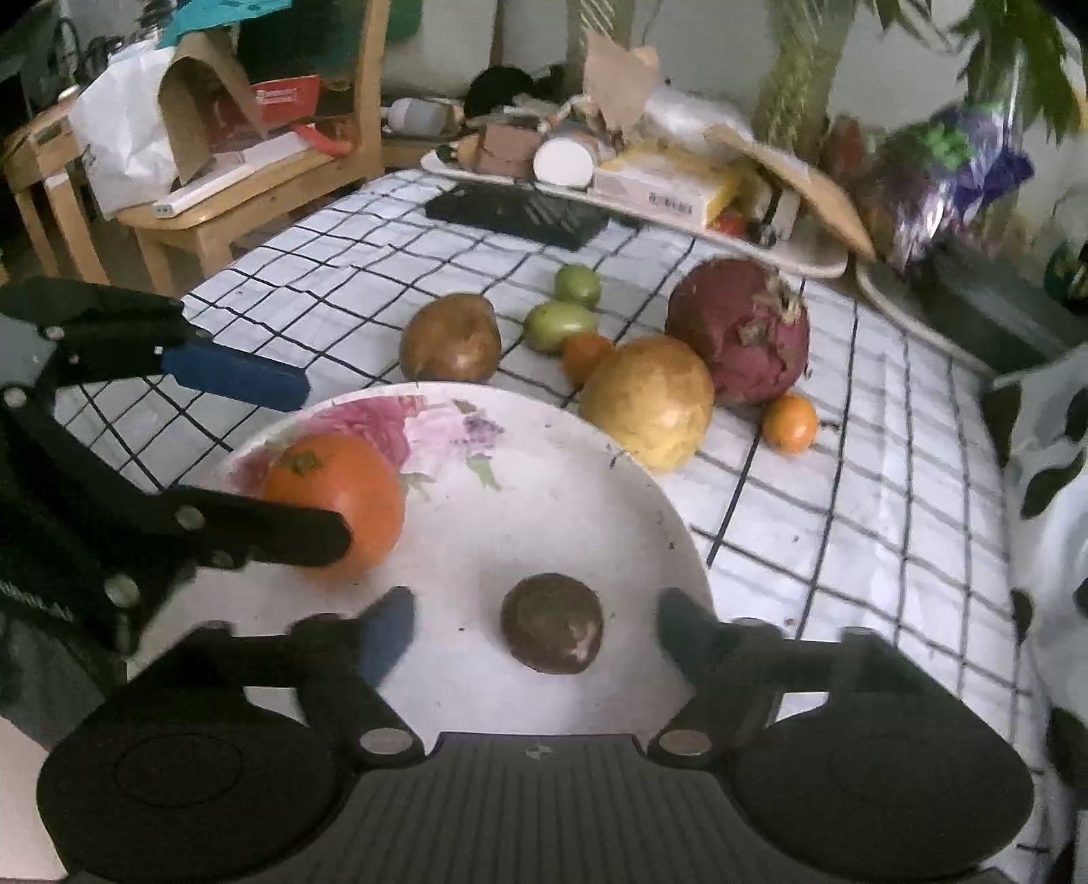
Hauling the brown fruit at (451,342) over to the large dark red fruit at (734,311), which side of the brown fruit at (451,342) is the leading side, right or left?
Right
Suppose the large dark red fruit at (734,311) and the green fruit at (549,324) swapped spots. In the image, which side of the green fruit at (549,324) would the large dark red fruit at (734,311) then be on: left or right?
Left
